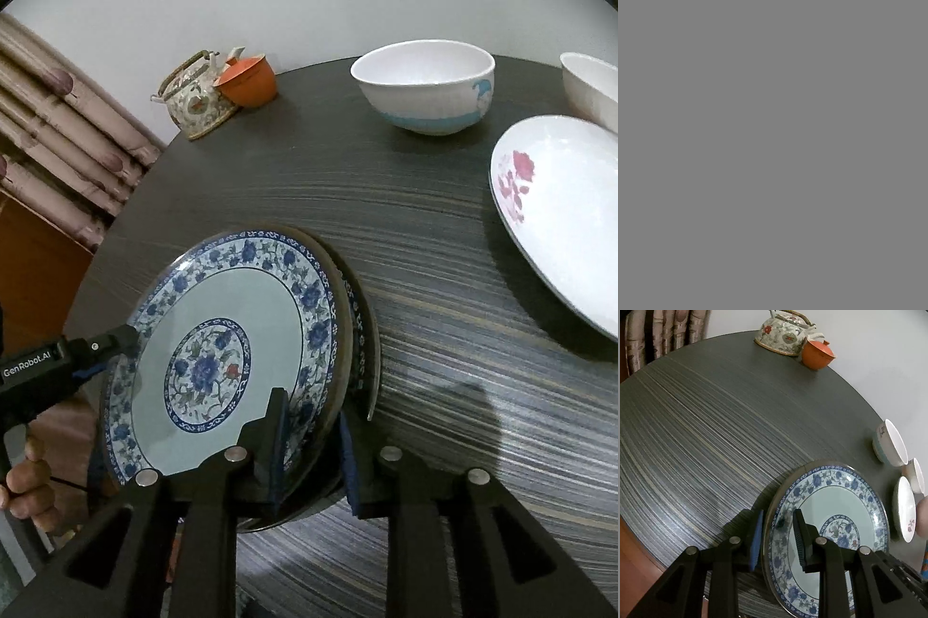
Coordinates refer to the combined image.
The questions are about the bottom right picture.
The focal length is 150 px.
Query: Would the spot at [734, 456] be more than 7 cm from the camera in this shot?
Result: yes
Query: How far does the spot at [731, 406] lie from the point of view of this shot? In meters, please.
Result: It's about 0.18 m away.
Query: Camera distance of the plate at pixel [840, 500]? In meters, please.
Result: Estimated at 0.17 m.
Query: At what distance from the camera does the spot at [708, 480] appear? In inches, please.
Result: It's about 5 in away.
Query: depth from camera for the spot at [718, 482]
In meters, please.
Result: That's 0.14 m.
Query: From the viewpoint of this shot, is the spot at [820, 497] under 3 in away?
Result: no
